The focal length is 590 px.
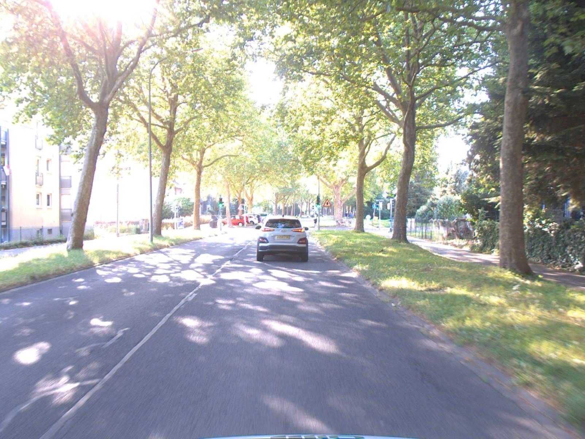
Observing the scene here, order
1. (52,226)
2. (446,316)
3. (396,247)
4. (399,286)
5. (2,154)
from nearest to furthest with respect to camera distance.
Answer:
(446,316) < (399,286) < (396,247) < (2,154) < (52,226)

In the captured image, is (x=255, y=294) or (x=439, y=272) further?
(x=439, y=272)

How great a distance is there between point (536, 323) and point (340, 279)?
7388mm

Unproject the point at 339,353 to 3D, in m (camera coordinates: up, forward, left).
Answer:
(-1.43, 6.64, -0.53)

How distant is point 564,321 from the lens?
7.57 m

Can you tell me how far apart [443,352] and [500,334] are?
846mm

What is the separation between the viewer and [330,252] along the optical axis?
81.3 ft

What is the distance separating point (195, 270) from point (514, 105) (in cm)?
935

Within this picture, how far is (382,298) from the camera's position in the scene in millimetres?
11265

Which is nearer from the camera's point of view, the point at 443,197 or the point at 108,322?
the point at 108,322

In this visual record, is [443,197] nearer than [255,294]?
No

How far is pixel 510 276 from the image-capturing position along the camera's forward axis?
43.8ft

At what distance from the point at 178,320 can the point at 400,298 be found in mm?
4311

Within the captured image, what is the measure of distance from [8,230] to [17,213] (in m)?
1.44

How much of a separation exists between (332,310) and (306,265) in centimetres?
906

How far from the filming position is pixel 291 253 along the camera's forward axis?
20688mm

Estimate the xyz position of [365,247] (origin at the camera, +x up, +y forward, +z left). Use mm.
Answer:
(-1145, 25446, -3141)

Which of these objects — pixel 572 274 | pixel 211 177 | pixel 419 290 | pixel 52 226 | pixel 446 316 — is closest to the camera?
pixel 446 316

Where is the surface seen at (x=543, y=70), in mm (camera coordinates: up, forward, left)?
(3706, 15465, -6540)

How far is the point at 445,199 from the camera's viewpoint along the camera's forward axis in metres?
74.9

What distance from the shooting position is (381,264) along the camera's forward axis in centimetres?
1671

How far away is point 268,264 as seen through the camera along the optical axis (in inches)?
751

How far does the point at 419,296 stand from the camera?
34.6 feet
